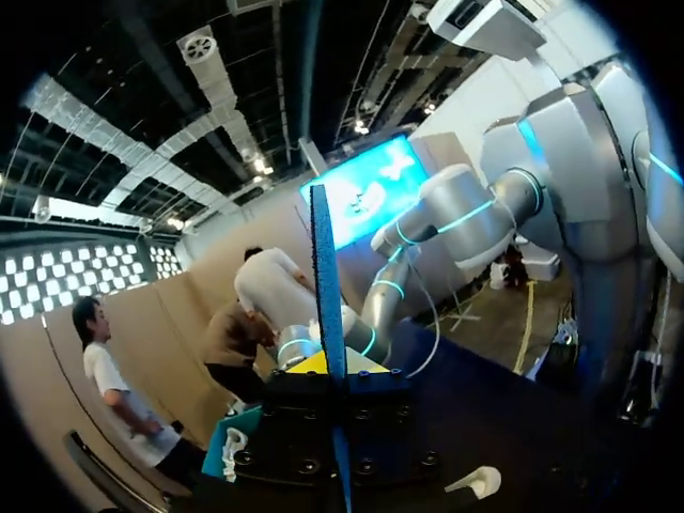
Range to the point at (453, 425), in m?
Answer:
Seen from the camera, the point at (453, 425) lies at a depth of 0.40 m.
i need the depth for the point at (352, 150)
(in m)
Answer:
The picture puts the point at (352, 150) at a depth of 6.89 m.
What's the distance between the point at (381, 322) and the point at (350, 266), in m?
Answer:
Between the point at (381, 322) and the point at (350, 266), the distance is 1.77 m.
How much more depth does the point at (164, 260) have than the point at (350, 266), in m?
Answer:
From the camera, the point at (164, 260) is more distant than the point at (350, 266) by 4.04 m.
Tell me which of the point at (212, 150) and the point at (498, 300) sits nearer to the lens.
Answer:
Of the point at (212, 150) and the point at (498, 300), the lower depth value goes to the point at (498, 300).
Depth of the point at (381, 322) from the viewer, in m?
Answer:
Relative to the camera, the point at (381, 322) sits at a depth of 0.50 m.
